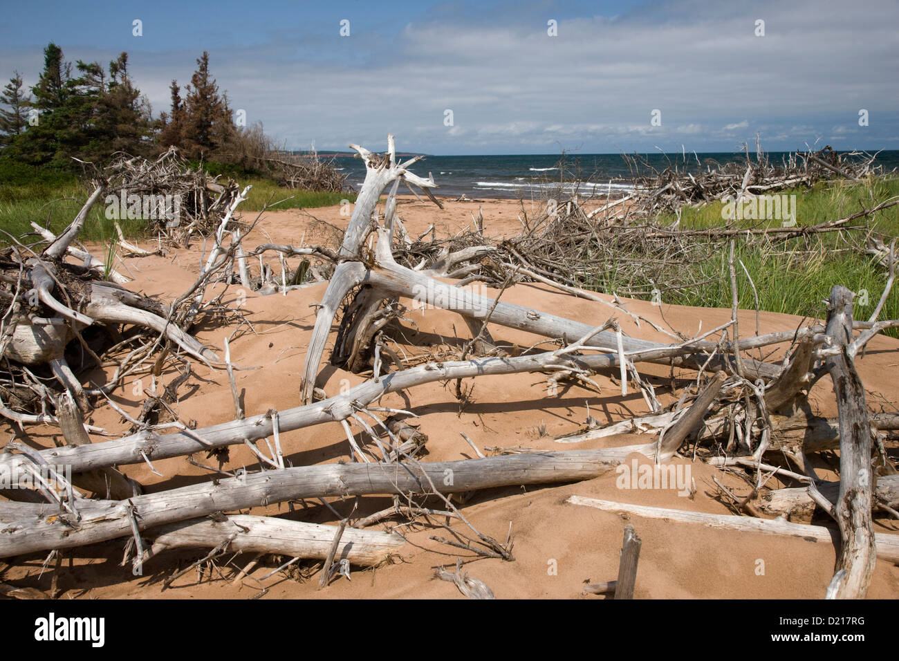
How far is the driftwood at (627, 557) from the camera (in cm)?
212.9
